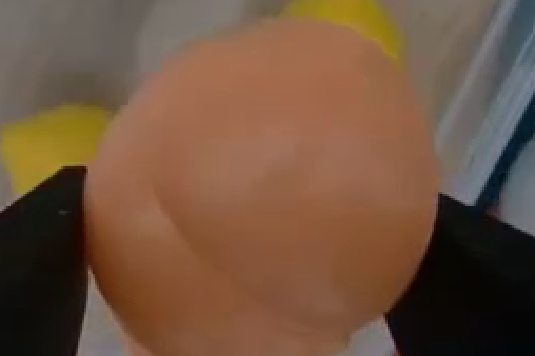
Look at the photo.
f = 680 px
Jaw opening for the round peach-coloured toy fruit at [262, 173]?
Approximately 4.6 centimeters.
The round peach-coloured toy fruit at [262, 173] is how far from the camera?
Its depth is about 8.1 centimeters.
